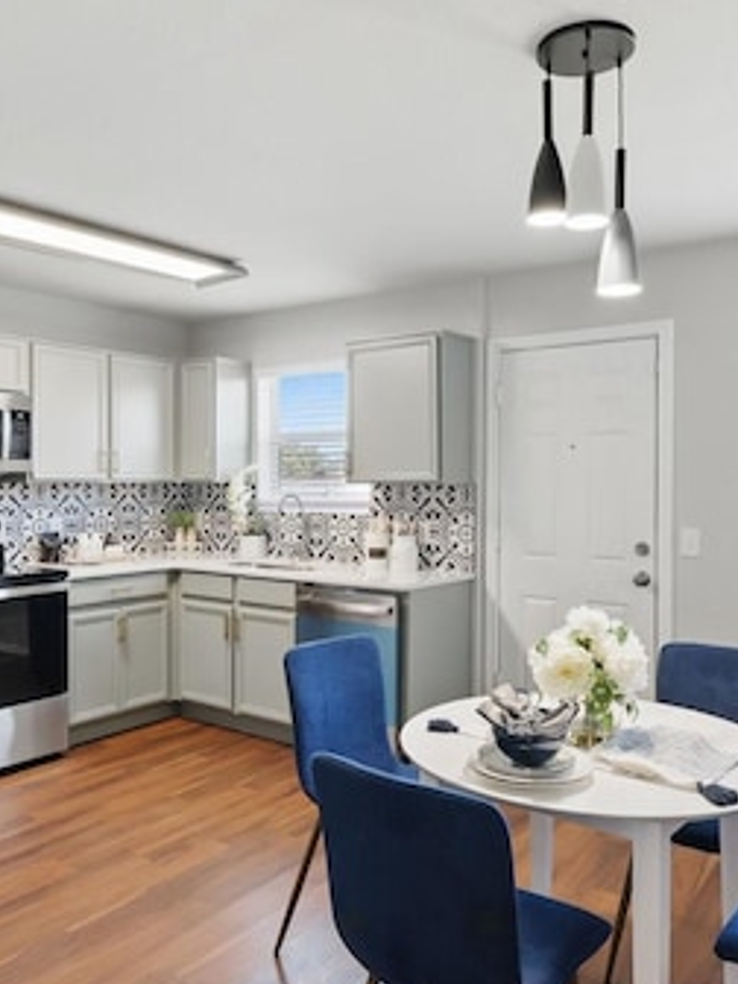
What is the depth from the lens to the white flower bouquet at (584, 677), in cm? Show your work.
Opposite edges: (553, 628), (630, 718)
Physical size across the line of sight ≈ 27.1 cm
Size in pixels = √((630 - 553)² + (718 - 628)²) = 118 px
Focal length ≈ 910 px
Depth = focal length × physical size / size in pixels = 910 × 27.1 / 118 = 209.0 cm
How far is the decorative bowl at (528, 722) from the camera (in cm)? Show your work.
Opposite edges: (478, 713), (578, 713)
Physical size across the line of sight ≈ 21.7 cm
Size in pixels = 578 - 478 = 100 px
Depth = focal length × physical size / size in pixels = 910 × 21.7 / 100 = 197.5 cm
